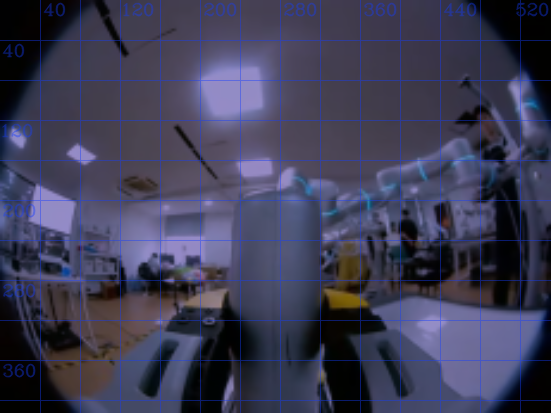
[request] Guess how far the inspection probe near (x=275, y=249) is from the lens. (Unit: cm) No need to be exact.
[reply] 8
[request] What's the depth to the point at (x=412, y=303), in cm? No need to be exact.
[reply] 44
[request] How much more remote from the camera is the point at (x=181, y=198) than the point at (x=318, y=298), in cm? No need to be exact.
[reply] 400
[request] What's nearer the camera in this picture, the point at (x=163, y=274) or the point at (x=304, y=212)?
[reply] point at (x=304, y=212)
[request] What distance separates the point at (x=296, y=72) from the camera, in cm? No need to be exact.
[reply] 146
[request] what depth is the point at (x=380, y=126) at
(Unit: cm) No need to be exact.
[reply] 226
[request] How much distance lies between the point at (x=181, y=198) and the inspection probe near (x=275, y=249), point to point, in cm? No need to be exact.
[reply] 471
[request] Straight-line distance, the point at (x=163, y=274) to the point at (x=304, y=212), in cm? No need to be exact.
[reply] 522
